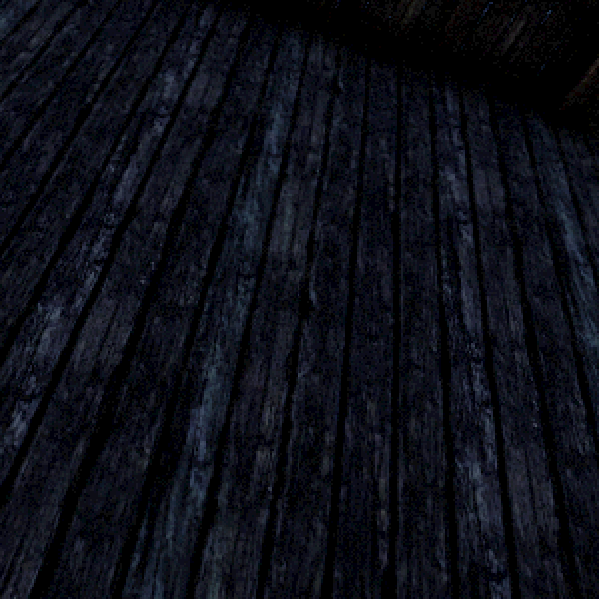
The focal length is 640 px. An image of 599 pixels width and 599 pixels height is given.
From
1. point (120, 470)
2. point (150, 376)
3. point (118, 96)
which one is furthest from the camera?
point (118, 96)

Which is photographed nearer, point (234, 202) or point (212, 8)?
point (234, 202)

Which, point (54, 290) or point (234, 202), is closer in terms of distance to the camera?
point (54, 290)

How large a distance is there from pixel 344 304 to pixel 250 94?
1683 mm

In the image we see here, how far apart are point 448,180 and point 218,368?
225 cm

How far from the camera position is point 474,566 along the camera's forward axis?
9.89 feet

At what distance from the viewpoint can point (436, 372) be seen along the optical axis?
3.50 metres

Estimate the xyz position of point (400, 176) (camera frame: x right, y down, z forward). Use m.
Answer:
(0.64, -0.82, 4.32)

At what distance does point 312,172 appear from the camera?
4.03m

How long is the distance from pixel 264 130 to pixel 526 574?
8.55ft

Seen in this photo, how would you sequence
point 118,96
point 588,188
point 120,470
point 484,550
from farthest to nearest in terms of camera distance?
point 588,188 → point 118,96 → point 484,550 → point 120,470

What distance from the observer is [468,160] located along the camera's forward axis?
4.69m

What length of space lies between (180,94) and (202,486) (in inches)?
97.4

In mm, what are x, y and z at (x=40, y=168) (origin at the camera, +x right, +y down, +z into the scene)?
(-1411, -701, 3257)

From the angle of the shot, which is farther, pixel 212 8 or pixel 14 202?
pixel 212 8

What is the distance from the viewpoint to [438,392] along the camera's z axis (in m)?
3.43

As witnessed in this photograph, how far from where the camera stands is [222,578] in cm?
258

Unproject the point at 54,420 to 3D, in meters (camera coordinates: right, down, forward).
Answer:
(-1.00, 0.49, 2.61)

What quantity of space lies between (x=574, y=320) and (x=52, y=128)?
10.4ft

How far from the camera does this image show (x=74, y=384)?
2.72 m

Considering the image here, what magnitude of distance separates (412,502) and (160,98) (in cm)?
263

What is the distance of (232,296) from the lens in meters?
3.28

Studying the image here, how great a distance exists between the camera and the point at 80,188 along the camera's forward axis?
329 cm
